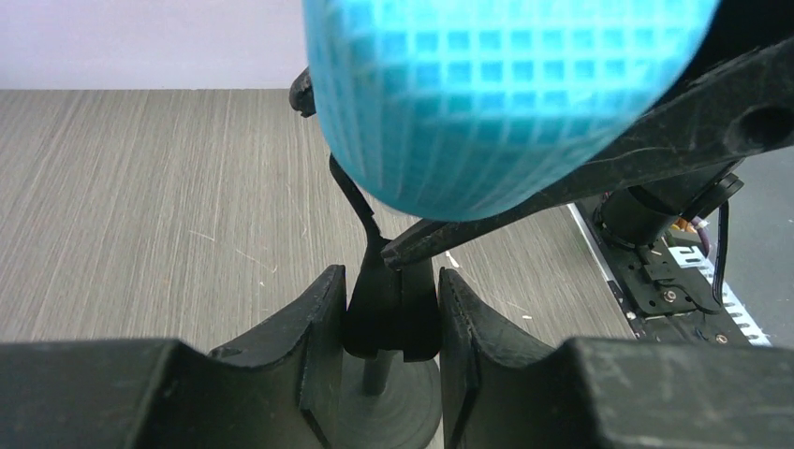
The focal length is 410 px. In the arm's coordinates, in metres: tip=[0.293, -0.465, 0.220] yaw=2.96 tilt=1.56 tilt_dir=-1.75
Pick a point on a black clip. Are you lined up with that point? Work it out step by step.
Black clip: pixel (393, 313)
Going straight down, the gripper lands at: (377, 413)
Offset right in the image ≈ 0.001 m
Offset up in the image ≈ -0.022 m (measured parallel to the ground, though from here the point appears above the landing spot)
Image right, in the arm's axes = (cos(yaw), sin(yaw)) = (cos(2.96), sin(2.96)) = (-0.984, 0.181)
Image up, in the arm's axes = (-sin(yaw), cos(yaw)) = (-0.181, -0.984)
Move = offset right * image right + offset up * image up = 0.001 * (-0.984, 0.181) + (-0.022) * (-0.181, -0.984) = (0.003, 0.022) m
Target = tip + move = (0.293, -0.465) + (0.003, 0.022) = (0.296, -0.443) m
Distance to move = sqrt(0.003^2 + 0.022^2) = 0.022 m
Lined up (within 0.02 m)? 0.022 >= 0.02, so no
